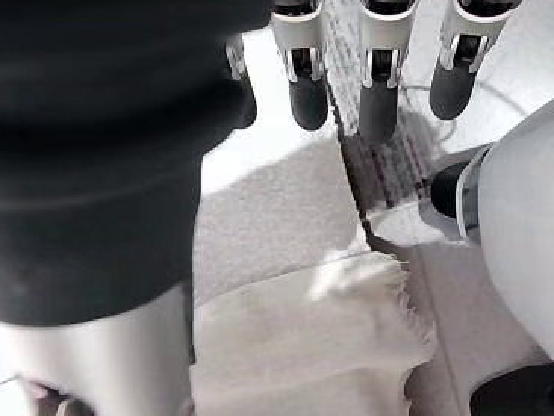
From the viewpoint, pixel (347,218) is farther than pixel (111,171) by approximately 38.1 cm.
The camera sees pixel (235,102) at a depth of 9.7 cm.
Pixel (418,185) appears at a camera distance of 58.0 cm.
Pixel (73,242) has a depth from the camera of 7.3 cm.
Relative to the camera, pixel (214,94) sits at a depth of 8.7 cm.
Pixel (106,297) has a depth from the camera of 7.9 cm.
